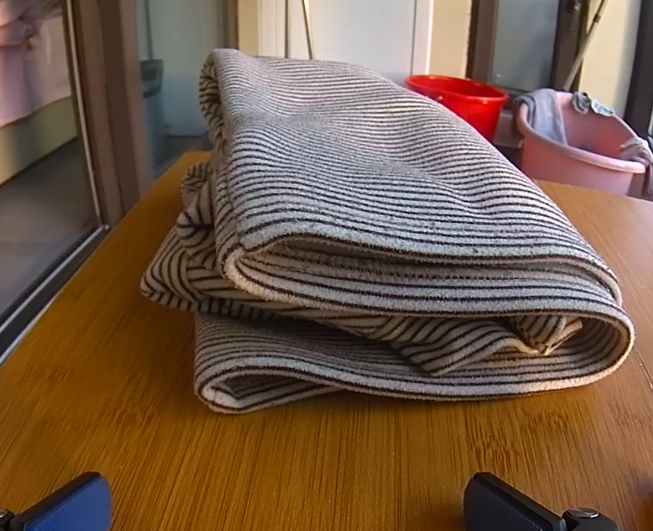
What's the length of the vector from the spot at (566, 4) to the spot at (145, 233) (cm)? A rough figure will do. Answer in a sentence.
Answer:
The vector from the spot at (566, 4) to the spot at (145, 233) has a length of 196 cm.
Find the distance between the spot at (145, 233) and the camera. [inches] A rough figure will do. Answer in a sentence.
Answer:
The camera is separated from the spot at (145, 233) by 12 in.
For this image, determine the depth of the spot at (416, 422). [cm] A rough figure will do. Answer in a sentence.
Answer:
The estimated depth of the spot at (416, 422) from the camera is 18 cm.
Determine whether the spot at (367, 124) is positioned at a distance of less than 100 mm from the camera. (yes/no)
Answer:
no
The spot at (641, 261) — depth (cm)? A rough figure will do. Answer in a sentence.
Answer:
The camera is separated from the spot at (641, 261) by 30 cm.
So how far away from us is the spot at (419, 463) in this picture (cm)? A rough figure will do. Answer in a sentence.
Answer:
The depth of the spot at (419, 463) is 17 cm.
